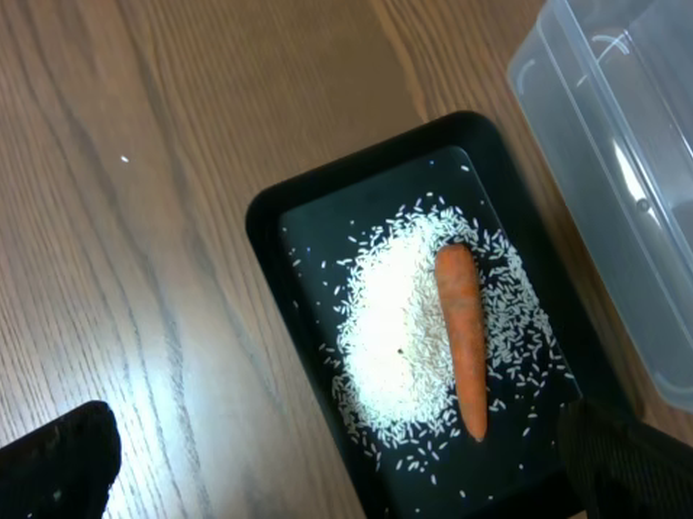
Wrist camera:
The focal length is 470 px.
From the camera's view, is it false that the carrot is to the left of the gripper?
Answer: yes
Suppose a robot must pull the carrot, not push it, so it ends up further off-centre in the image. Which side of the carrot should the gripper hold, right or left?
Answer: right
